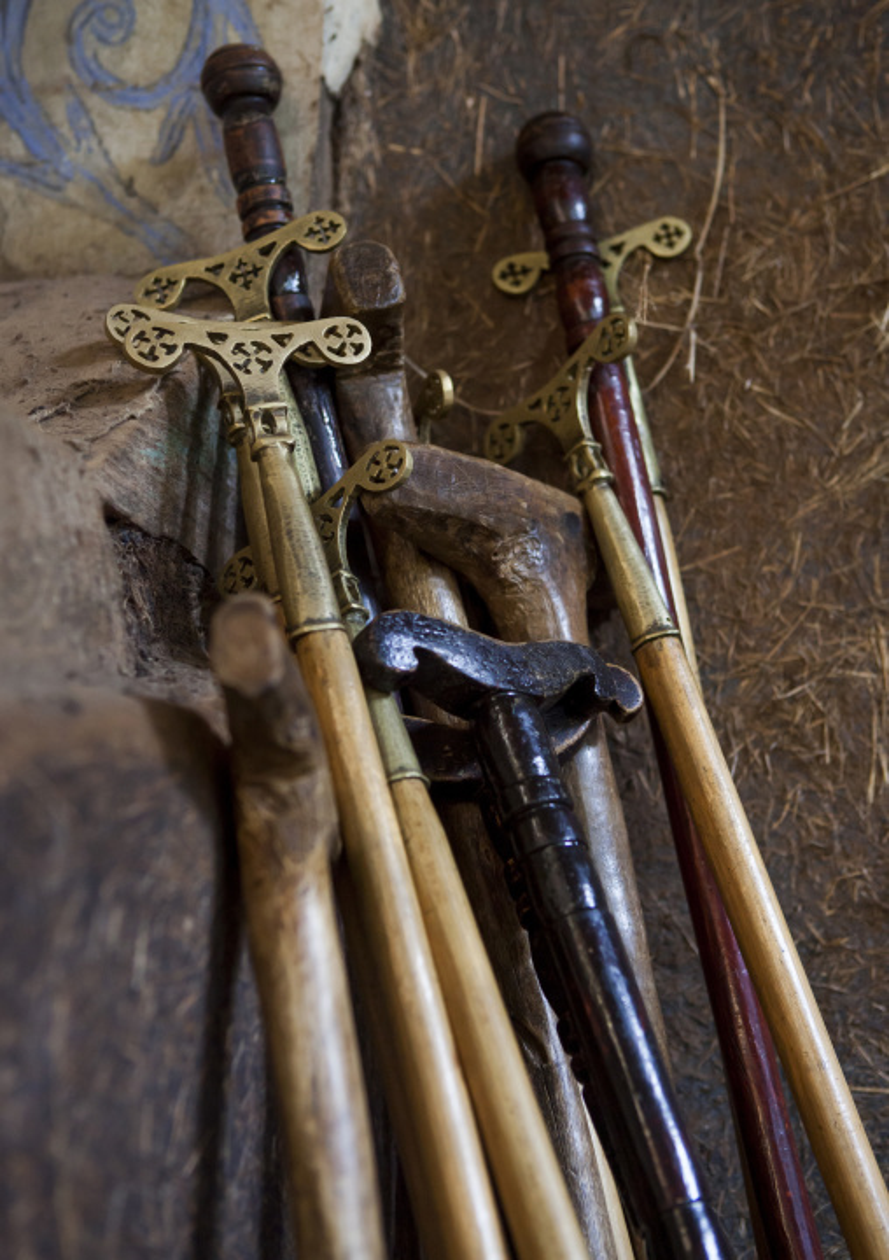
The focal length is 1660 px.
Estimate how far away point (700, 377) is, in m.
0.987
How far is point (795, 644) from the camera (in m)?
0.931
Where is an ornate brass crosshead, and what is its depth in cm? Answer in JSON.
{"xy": [244, 266], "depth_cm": 89.5}
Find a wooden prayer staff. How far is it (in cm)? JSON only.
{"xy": [513, 606], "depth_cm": 84.9}
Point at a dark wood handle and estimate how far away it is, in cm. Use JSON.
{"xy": [265, 212], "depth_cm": 91.3}
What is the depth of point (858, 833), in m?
0.894
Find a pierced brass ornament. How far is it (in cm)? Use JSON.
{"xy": [259, 431], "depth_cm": 79.8}
